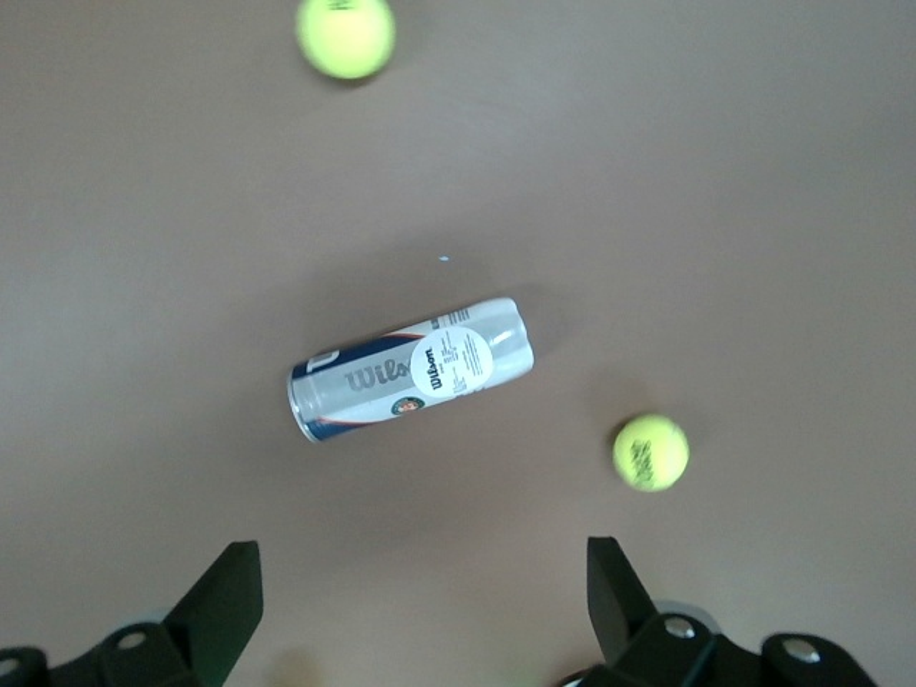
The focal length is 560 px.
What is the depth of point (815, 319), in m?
0.551
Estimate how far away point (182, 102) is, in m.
0.470
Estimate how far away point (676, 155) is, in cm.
50.1
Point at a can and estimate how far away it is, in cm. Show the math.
Pixel: (455, 354)
Opposite edges: (292, 407), (525, 331)
Span in the image = sqrt((525 - 292)^2 + (407 - 331)^2) = 245 px
True span ≈ 20.9 cm
Depth = focal length * true span / span in the image = 560 * 20.9 / 245 = 47.8 cm
